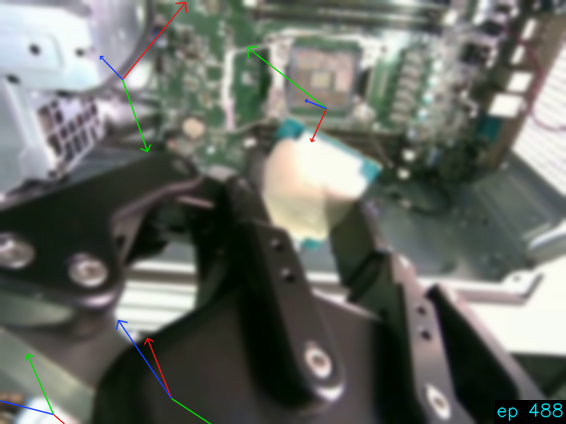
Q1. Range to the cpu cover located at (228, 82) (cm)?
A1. about 25.5 cm

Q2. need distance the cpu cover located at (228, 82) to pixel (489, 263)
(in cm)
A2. about 23.2 cm

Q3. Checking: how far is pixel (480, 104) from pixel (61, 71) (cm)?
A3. about 32.2 cm

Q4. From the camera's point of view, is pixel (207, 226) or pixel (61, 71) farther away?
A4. pixel (61, 71)

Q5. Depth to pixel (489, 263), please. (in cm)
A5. about 25.4 cm

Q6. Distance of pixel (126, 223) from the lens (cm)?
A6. about 8.1 cm

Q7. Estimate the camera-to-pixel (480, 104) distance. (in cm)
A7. about 29.9 cm

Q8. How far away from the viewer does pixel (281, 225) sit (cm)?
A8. about 14.9 cm

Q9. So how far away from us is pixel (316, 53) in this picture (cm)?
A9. about 28.5 cm

